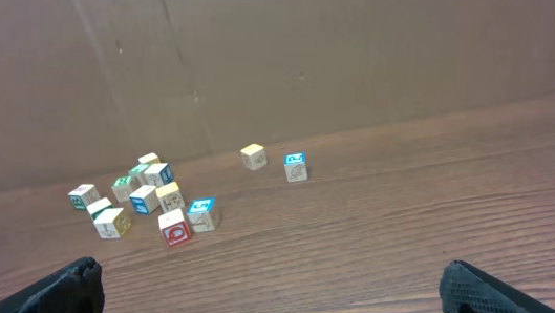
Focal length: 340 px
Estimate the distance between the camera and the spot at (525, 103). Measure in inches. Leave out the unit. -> 22
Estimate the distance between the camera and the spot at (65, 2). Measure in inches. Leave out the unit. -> 21
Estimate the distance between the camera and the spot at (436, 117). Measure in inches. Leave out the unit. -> 23
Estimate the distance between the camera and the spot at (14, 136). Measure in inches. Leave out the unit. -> 26
